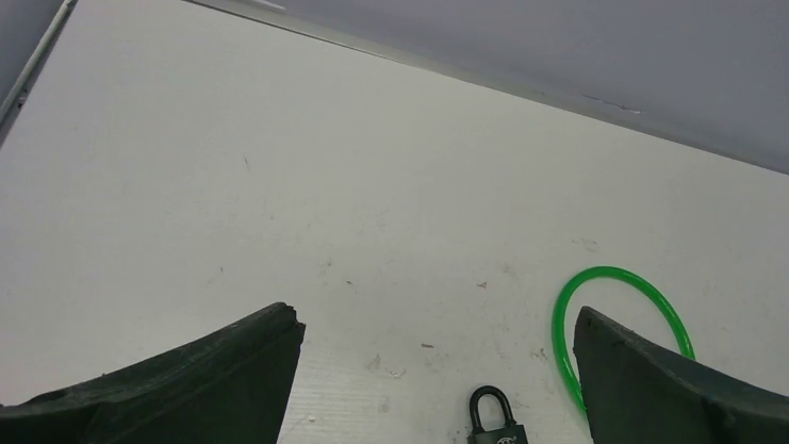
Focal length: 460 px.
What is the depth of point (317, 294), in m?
0.436
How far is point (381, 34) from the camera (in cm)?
58.1
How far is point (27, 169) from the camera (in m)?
0.396
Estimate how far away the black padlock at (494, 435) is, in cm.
43.5
